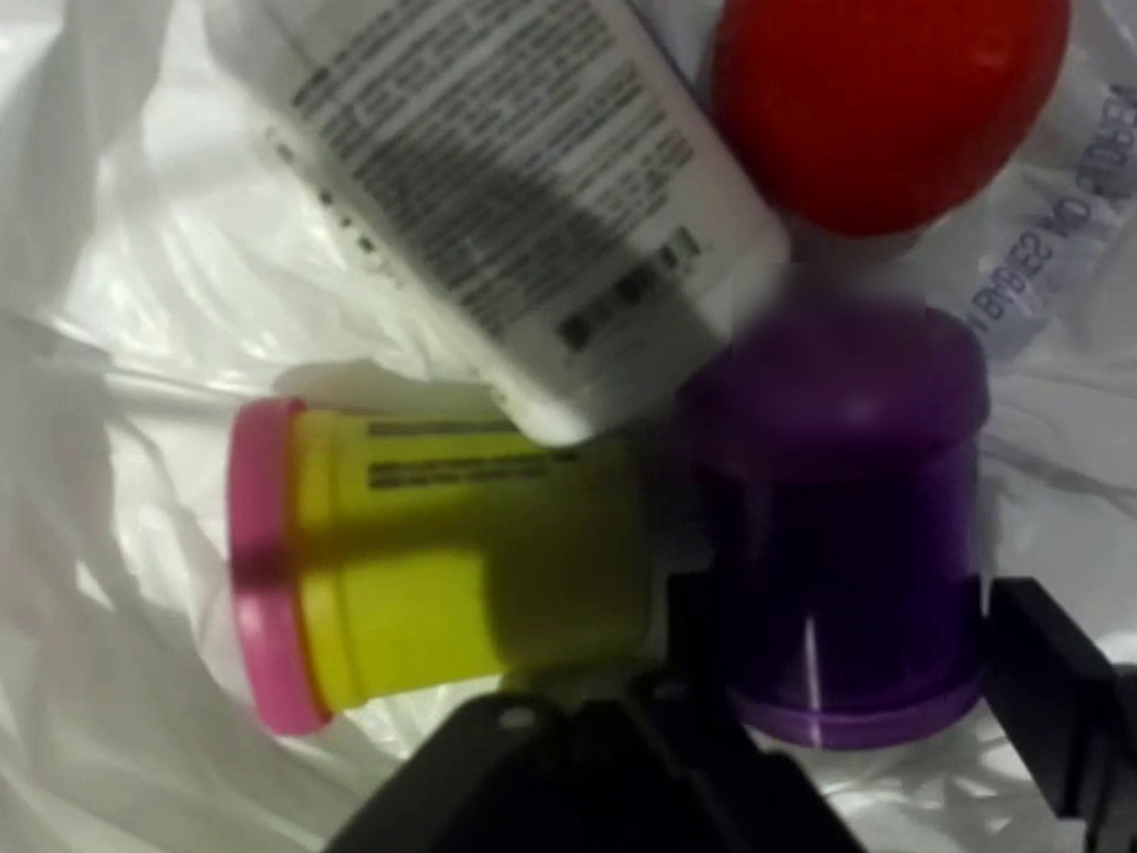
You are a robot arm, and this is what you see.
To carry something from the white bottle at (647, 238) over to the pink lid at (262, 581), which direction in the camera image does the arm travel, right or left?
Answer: Left.
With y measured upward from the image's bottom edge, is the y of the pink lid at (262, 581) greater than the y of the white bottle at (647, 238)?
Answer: No.
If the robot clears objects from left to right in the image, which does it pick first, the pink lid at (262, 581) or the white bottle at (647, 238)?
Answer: The pink lid.
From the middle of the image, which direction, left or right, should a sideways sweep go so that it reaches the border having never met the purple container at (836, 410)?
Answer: Left.
